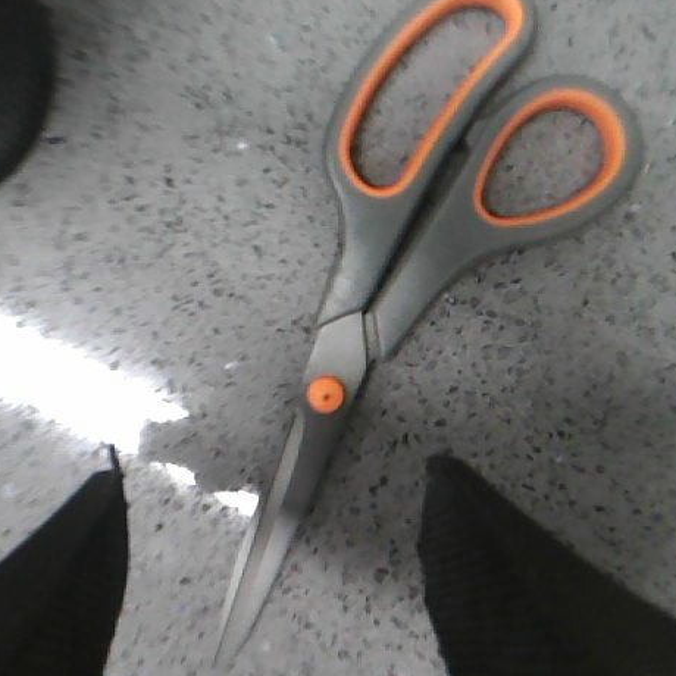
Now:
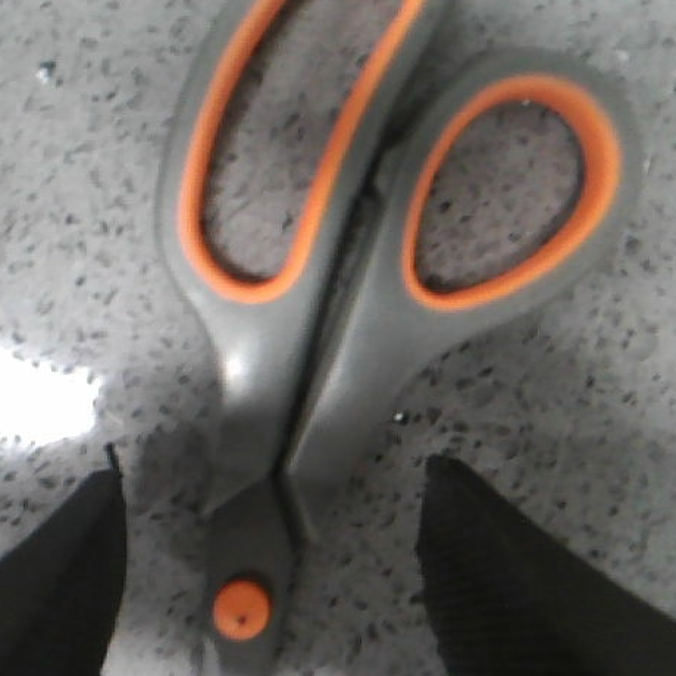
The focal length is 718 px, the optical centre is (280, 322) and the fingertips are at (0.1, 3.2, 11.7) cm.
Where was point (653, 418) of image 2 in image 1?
[624, 335]
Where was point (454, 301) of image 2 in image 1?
[503, 220]
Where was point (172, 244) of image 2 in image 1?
[330, 153]
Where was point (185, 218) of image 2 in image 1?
[343, 139]
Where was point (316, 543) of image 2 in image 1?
[380, 370]
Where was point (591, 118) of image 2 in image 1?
[611, 124]
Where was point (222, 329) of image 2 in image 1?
[351, 210]
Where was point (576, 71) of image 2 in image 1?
[607, 94]
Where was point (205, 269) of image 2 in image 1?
[349, 170]
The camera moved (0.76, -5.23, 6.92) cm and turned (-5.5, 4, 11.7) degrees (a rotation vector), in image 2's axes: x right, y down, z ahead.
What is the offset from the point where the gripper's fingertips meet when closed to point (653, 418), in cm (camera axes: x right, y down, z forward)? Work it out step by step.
In image 1: (624, 335)
Lens distortion: small
Corrected for the turn = (624, 335) rotated by (5.5, -4, -11.7) degrees = (556, 204)
Shift in y = 204 - 418 = -214 px
Pixels from centre = 204 - 322 = -118 px
Depth = (focal length * move down - pixels from centre * move ahead) / shift = (718 * (-5.23) - (-118) * 6.92) / (-214) = (-3755.14 - (-816.56)) / (-214) = -2938.58 / (-214) = 13.7 cm
Right of the camera = (x - centre x) * depth / focal length = (653 - 280) * 13.7 / 718 = 7.1 cm
Down from the camera = (y - centre y) * depth / focal length = (418 - 322) * 13.7 / 718 = 1.8 cm
From the fingertips = (right, down, depth) - fingertips = (7.1, 1.8, 13.7) - (0.1, 3.2, 11.7) = (7.0, -1.4, 2.0) cm
Between the fingers? no
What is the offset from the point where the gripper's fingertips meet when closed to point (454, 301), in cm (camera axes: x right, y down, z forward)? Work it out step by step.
In image 1: (503, 220)
Lens distortion: small
Corrected for the turn = (503, 220) rotated by (5.5, -4, -11.7) degrees = (421, 113)
Shift in y = 113 - 301 = -188 px
Pixels from centre = 113 - 322 = -209 px
Depth = (focal length * move down - pixels from centre * move ahead) / shift = (718 * (-5.23) - (-209) * 6.92) / (-188) = (-3755.14 - (-1446.28)) / (-188) = -2308.86 / (-188) = 12.3 cm
Right of the camera = (x - centre x) * depth / focal length = (454 - 280) * 12.3 / 718 = 3.0 cm
Down from the camera = (y - centre y) * depth / focal length = (301 - 322) * 12.3 / 718 = -0.4 cm
From the fingertips = (right, down, depth) - fingertips = (3.0, -0.4, 12.3) - (0.1, 3.2, 11.7) = (2.9, -3.6, 0.6) cm
Between the fingers? no
